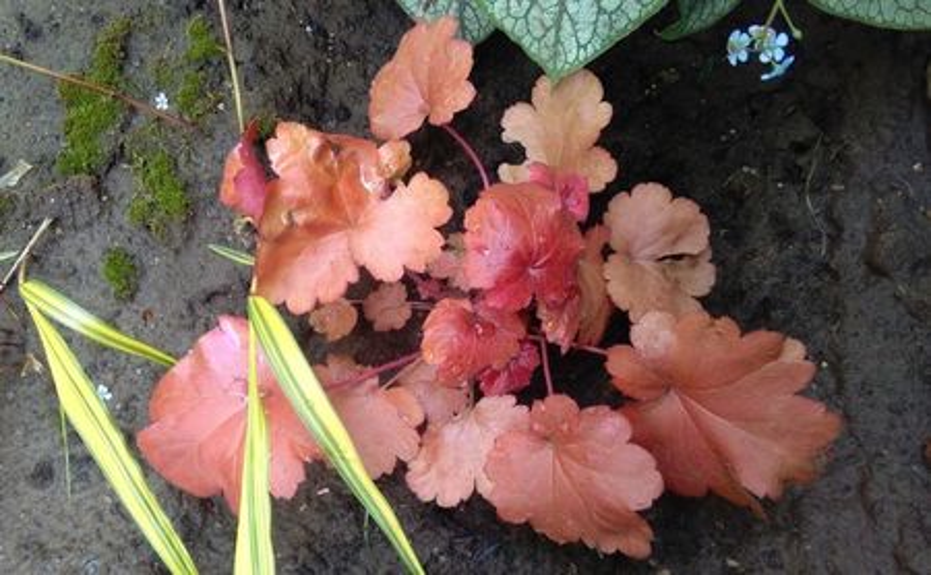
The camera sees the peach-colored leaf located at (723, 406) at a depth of sixty-six centimetres.
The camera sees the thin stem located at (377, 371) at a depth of seventy centimetres.
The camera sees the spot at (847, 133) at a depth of seventy-six centimetres.
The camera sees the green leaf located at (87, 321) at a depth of sixty-eight centimetres.
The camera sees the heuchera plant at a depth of sixty-eight centimetres.
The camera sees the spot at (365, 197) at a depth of sixty-nine centimetres.
